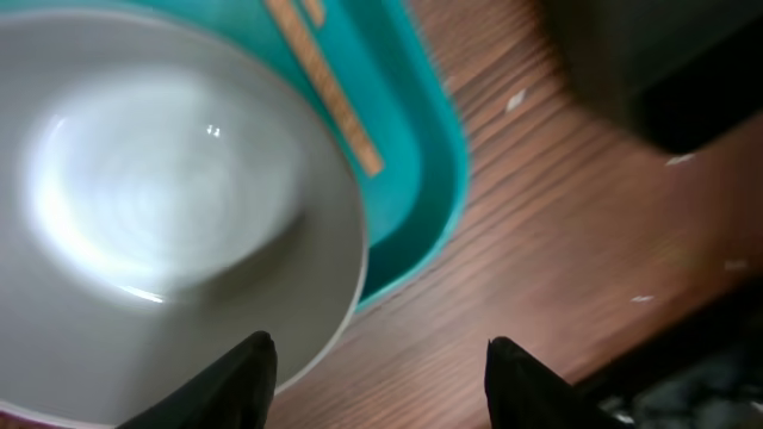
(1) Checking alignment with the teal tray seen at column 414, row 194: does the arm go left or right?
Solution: right
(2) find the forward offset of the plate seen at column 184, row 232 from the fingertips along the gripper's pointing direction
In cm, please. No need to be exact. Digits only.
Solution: 6
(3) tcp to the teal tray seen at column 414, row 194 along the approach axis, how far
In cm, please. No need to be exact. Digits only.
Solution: 8
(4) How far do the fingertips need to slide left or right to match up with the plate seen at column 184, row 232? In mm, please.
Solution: left 75
